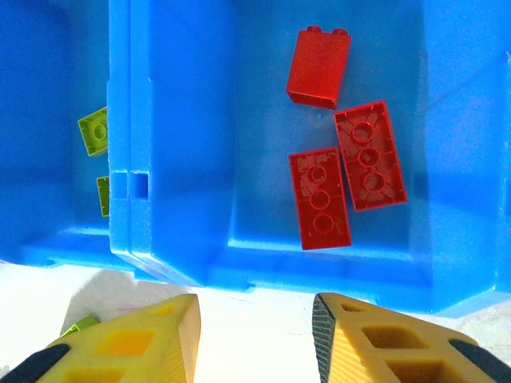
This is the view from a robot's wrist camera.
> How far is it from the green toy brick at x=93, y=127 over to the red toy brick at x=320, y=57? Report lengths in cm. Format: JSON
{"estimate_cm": 19.0}
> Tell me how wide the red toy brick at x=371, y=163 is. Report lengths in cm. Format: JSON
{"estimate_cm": 3.2}
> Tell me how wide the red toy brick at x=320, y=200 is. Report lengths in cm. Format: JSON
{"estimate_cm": 3.1}
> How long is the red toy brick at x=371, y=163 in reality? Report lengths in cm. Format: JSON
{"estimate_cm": 6.4}
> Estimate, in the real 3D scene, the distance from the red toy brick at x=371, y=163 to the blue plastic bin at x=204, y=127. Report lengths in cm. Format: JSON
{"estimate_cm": 10.6}
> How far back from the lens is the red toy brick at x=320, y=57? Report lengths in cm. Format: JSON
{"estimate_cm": 18.9}
